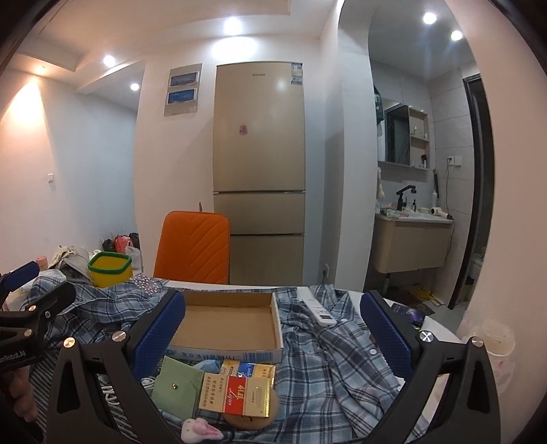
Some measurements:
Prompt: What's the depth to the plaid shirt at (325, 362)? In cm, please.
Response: The depth is 29.8 cm.

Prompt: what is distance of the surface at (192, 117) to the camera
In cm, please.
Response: The depth is 147.6 cm.

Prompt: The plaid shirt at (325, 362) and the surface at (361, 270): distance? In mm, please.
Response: I'd say 1174 mm.

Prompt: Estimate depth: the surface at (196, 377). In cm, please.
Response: Somewhere near 21.7 cm.

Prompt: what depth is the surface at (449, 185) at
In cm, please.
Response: Depth: 140.5 cm.

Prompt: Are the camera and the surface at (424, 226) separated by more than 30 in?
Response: Yep.

